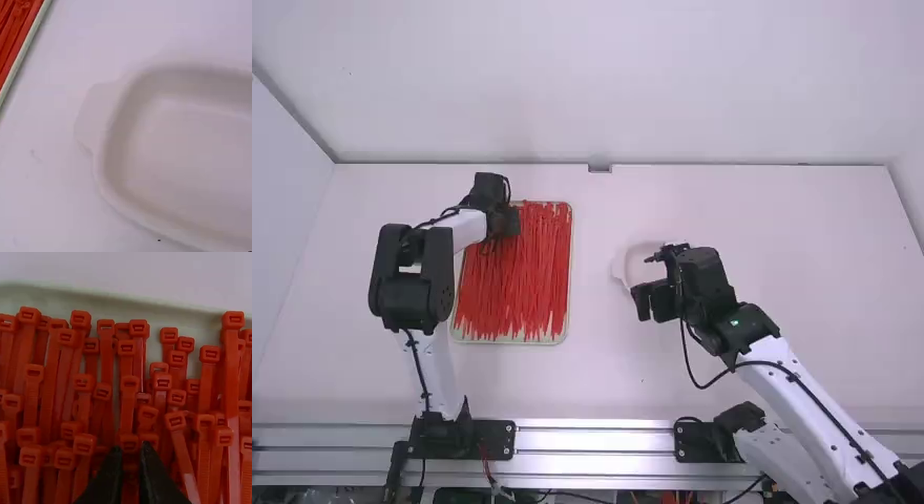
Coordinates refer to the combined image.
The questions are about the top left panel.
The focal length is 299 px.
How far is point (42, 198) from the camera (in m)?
0.277
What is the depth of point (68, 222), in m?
0.267
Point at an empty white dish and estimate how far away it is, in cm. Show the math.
Position in the image: (220, 159)
Endpoints: (208, 66), (208, 250)
Span in pixels = 250 - 66 = 184 px
Actual span ≈ 14.6 cm
Distance = focal length × actual span / span in pixels = 299 × 14.6 / 184 = 23.7 cm
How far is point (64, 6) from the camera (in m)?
0.335
